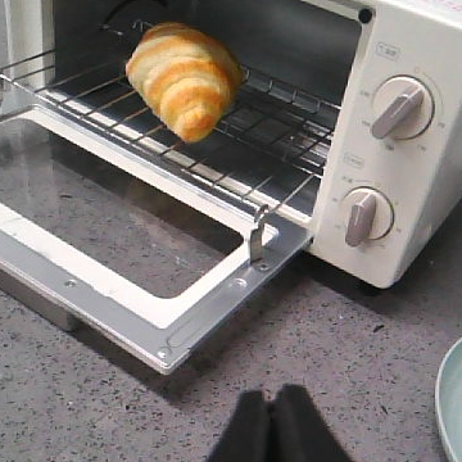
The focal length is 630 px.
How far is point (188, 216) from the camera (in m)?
0.497
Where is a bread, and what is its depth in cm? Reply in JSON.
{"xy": [185, 73], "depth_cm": 43.4}
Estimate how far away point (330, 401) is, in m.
0.379
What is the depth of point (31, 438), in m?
0.321
